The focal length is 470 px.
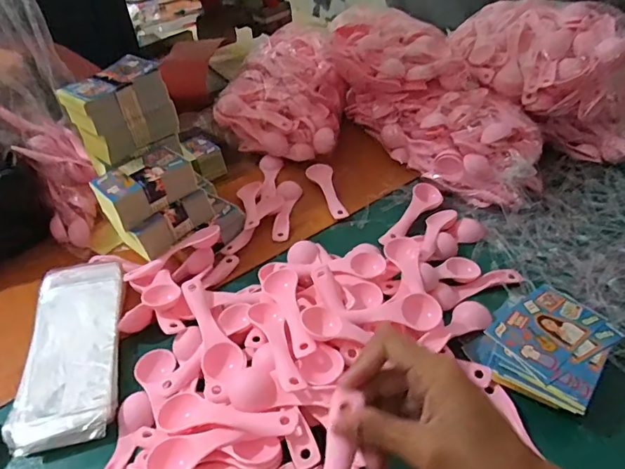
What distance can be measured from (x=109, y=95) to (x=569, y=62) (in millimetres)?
553

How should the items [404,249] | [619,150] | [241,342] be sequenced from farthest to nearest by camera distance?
[619,150] > [404,249] > [241,342]

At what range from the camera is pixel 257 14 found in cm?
94.7

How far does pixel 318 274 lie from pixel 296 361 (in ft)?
0.299

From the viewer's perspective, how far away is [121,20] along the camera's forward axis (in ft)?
2.754

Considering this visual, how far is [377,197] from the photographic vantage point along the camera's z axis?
2.067 feet

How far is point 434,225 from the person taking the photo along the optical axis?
0.554 metres

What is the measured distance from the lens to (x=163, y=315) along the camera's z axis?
457 millimetres

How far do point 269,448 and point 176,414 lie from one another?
0.261ft

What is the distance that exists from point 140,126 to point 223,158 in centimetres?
17.1

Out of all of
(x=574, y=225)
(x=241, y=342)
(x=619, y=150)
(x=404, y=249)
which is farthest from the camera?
(x=619, y=150)

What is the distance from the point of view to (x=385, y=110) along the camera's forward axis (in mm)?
694

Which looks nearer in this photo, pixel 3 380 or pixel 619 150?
pixel 3 380

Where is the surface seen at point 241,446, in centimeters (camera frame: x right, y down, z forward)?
(-5.3, 15.8, 35.0)

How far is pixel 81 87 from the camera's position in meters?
0.493

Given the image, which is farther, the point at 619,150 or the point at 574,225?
the point at 619,150

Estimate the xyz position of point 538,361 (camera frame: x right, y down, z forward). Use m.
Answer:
(0.183, 0.103, 0.380)

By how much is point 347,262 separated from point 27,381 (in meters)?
0.315

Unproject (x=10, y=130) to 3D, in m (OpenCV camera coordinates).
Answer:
(-0.362, -0.124, 0.564)

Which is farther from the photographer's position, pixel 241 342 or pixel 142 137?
pixel 142 137

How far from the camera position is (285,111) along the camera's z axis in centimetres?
67.7

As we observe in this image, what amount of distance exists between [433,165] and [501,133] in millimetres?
90

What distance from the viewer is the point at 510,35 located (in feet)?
2.181
